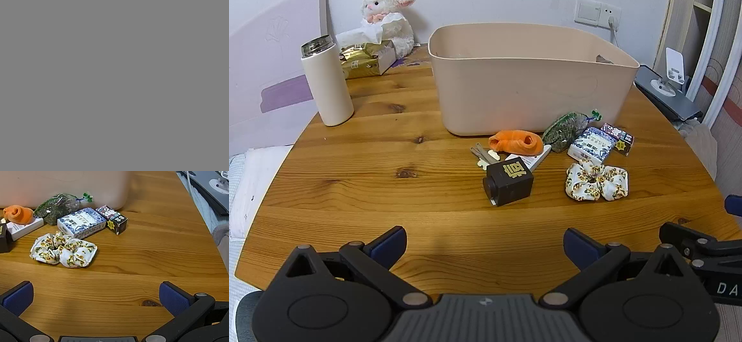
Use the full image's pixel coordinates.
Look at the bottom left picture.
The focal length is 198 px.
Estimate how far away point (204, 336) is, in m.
0.054
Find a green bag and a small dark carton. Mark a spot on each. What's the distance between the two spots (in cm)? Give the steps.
Green bag: at (55, 207), depth ≈ 30.5 cm
Small dark carton: at (113, 216), depth ≈ 31.8 cm
Offset in the image plane ≈ 9.4 cm
Depth offset = 31.8 - 30.5 = 1.3 cm
Straight-line distance = √(offset in the image plane² + depth offset²) = √(9.4² + 1.3²) = 9.5 cm
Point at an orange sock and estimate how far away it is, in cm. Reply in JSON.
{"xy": [19, 214], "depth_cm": 28.2}
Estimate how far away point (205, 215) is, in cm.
54.4
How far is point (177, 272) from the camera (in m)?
0.273
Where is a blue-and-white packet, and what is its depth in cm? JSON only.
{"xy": [81, 222], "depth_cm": 30.4}
